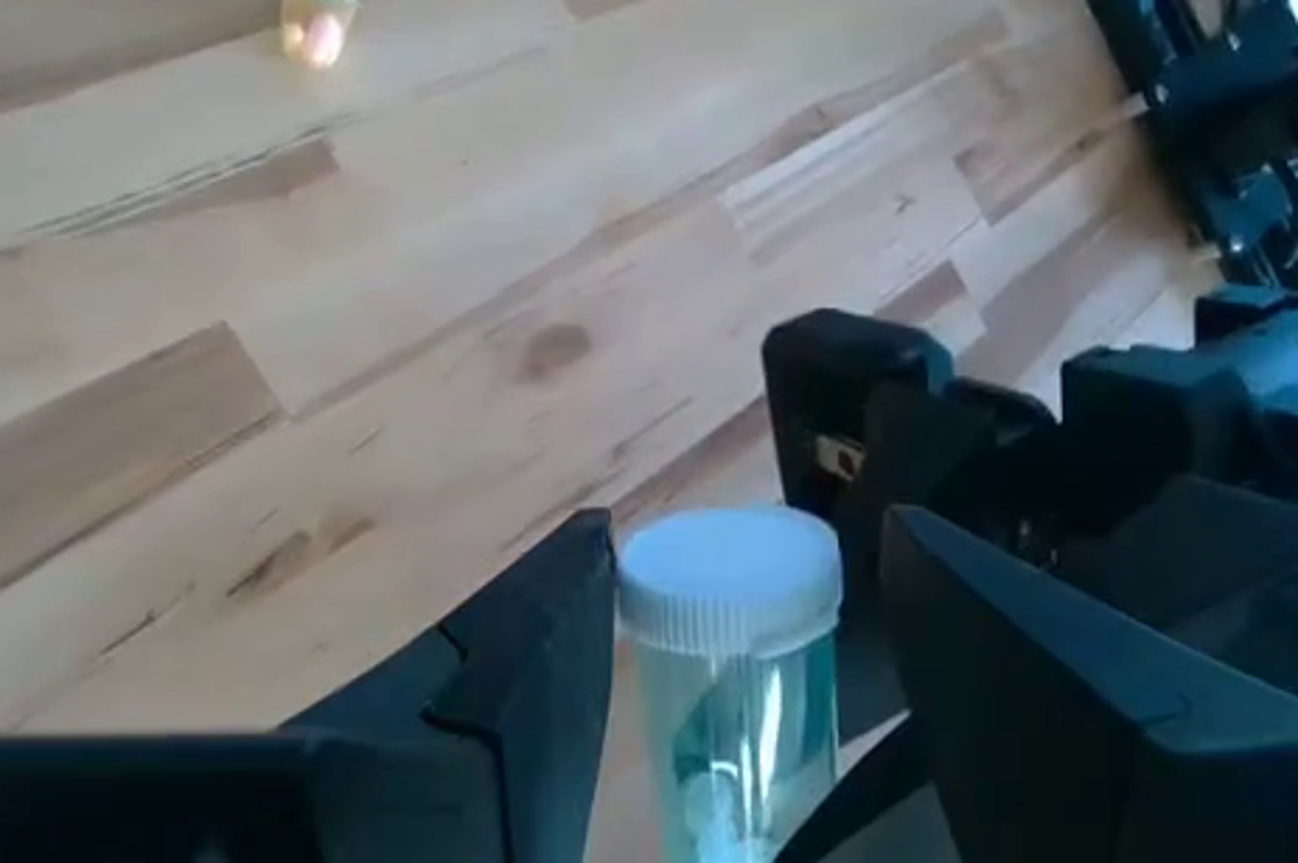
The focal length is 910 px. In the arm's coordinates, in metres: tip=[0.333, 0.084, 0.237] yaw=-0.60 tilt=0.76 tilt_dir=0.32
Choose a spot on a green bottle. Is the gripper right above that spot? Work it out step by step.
Green bottle: pixel (730, 640)
Where the gripper would land: (361, 571)
Error right in the picture: about -0.003 m
Error up in the picture: about -0.012 m
Picture right, in the arm's axes = (cos(yaw), sin(yaw)) = (cos(-0.60), sin(-0.60)) = (0.825, -0.565)
Picture up, in the arm's axes = (-sin(yaw), cos(yaw)) = (0.565, 0.825)
Move = error right * picture right + error up * picture up = -0.003 * (0.825, -0.565) + (-0.012) * (0.565, 0.825) = (-0.009, -0.008) m
Goal = tip + move = (0.333, 0.084) + (-0.009, -0.008) = (0.324, 0.076) m
Length of the move = sqrt((-0.009)^2 + (-0.008)^2) = 0.012 m
Lined up (within 0.02 m)? 0.012 < 0.02, so yes
